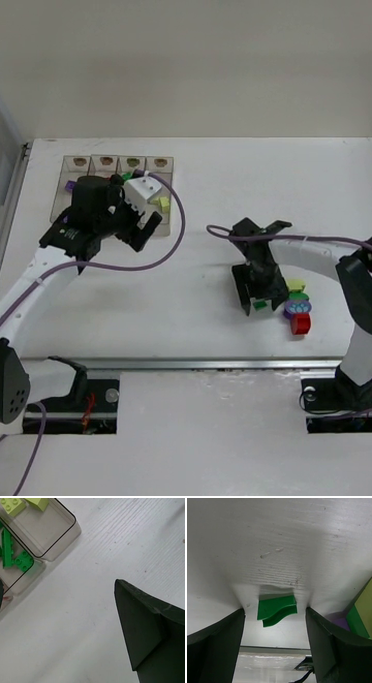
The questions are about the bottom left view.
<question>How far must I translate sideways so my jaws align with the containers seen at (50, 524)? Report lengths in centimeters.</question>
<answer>1.9 cm left.</answer>
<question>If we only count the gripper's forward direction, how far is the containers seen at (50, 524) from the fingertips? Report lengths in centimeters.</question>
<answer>18.5 cm.</answer>
